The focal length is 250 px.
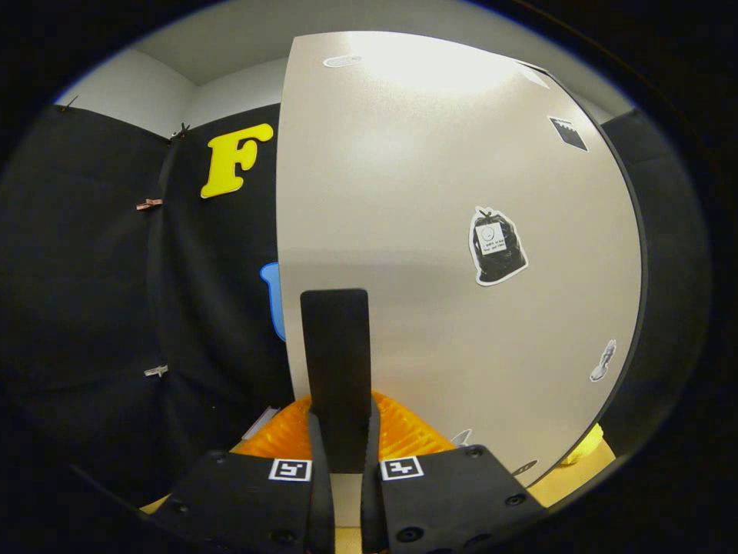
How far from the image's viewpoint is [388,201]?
0.482 ft

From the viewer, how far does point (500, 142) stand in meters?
0.15

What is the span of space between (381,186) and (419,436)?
0.16m

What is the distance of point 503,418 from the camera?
15.4 centimetres

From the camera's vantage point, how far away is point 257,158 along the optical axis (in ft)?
1.78

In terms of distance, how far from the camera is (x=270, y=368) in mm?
540

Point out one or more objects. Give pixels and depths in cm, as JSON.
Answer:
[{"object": "black upright handle", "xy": [336, 362], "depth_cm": 10.8}, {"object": "white cabinet door", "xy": [432, 200], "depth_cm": 14.8}]

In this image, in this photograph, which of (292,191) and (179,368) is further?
(179,368)

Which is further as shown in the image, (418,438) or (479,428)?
(479,428)

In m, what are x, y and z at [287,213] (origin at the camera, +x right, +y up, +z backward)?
(-0.049, 0.045, -0.143)

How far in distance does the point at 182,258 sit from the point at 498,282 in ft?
2.14

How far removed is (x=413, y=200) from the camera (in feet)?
0.48

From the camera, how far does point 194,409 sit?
0.50 meters

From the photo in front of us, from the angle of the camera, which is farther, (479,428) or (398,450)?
(479,428)

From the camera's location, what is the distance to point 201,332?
510 mm

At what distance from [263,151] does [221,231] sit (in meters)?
0.27

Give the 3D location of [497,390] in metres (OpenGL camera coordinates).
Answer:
(0.102, -0.096, -0.153)

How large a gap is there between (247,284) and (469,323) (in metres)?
0.51
